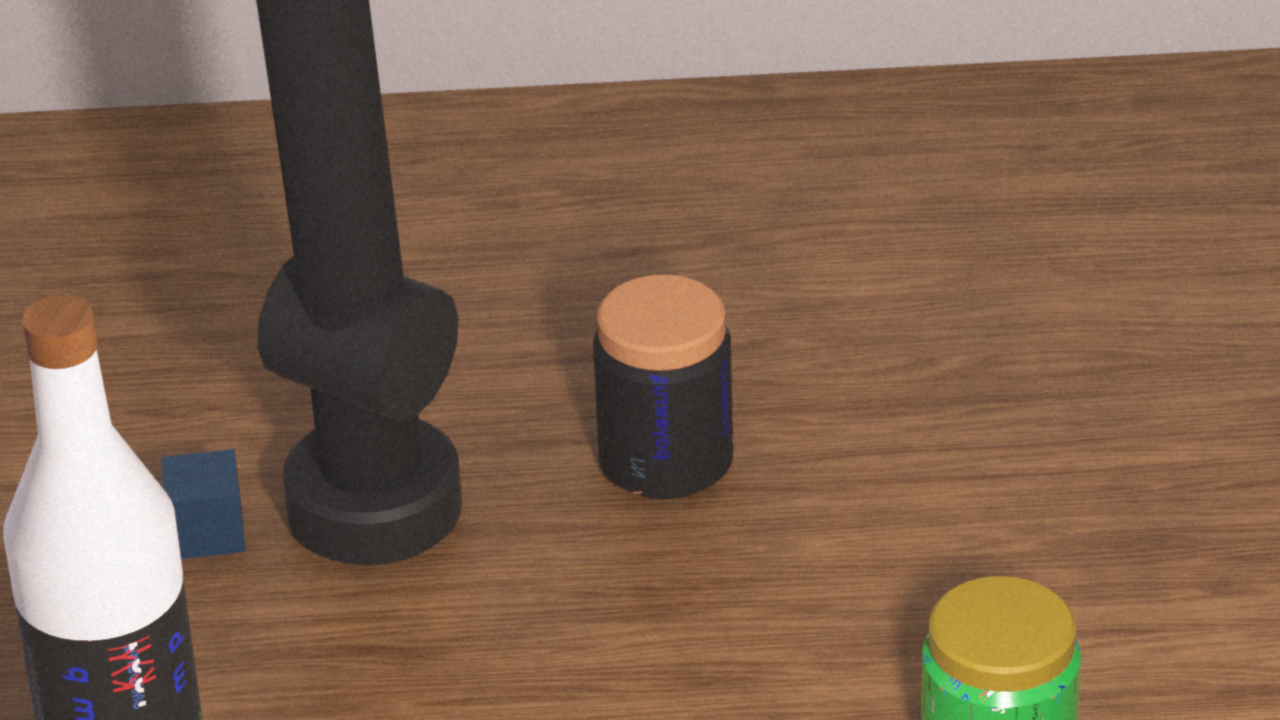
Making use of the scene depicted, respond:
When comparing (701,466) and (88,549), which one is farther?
(701,466)

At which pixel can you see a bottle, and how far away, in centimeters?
(93, 547), 170.5 centimeters

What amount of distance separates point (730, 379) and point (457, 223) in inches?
11.05

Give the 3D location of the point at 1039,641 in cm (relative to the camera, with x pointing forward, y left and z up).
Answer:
(178.9, -18.3, -12.9)

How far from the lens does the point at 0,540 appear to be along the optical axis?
202.0cm

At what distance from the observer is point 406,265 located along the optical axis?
219.9 cm

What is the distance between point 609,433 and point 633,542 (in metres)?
0.058

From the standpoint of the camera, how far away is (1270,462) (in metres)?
2.038

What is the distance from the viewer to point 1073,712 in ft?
5.948

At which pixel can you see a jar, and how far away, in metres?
[663,387], 1.977 metres

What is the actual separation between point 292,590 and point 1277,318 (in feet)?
1.850

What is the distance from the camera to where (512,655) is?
6.357 ft

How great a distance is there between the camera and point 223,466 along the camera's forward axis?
2.002 m

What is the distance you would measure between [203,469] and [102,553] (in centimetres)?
29.5

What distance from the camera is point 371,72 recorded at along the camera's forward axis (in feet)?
6.038

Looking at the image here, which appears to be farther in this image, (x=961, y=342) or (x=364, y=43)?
(x=961, y=342)

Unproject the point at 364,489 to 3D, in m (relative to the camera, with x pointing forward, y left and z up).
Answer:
(1.984, 0.140, -0.066)

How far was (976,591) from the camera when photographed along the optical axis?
1817mm

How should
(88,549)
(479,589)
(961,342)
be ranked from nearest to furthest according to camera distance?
(88,549) → (479,589) → (961,342)
